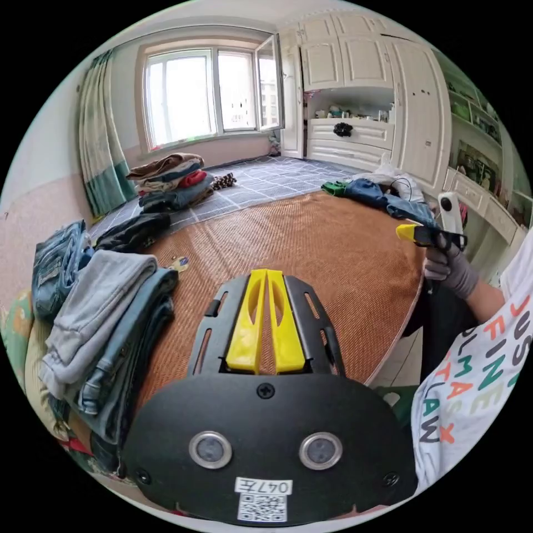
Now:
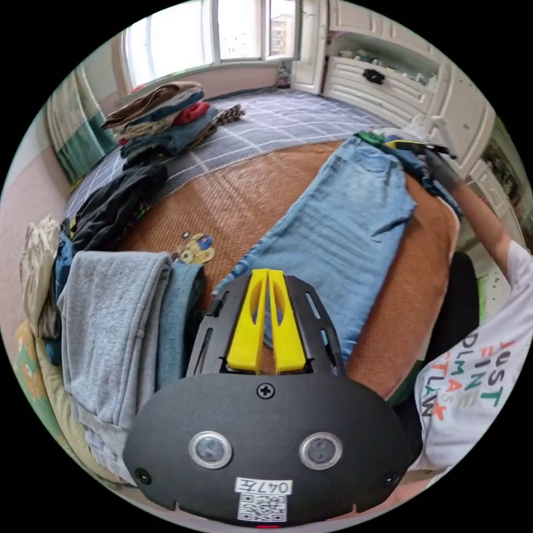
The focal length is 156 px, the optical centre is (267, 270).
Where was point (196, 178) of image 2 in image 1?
[189, 225]
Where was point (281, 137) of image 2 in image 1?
[258, 197]
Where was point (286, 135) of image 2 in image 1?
[263, 196]
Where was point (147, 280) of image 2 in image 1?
[140, 264]
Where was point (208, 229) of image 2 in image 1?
[188, 254]
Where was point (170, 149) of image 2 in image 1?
[174, 204]
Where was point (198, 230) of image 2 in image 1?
[182, 255]
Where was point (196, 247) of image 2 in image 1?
[178, 264]
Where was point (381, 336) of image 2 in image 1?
hidden
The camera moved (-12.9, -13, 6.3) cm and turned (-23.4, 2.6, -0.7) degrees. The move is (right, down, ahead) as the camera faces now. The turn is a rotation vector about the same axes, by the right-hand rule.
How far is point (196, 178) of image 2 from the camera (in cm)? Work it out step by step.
Match in image 1: (189, 225)
Lens distortion: too large to triangulate
Depth: about 36.8 cm
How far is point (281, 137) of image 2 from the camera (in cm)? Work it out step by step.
Match in image 1: (258, 197)
Lens distortion: too large to triangulate
Depth: about 50.2 cm
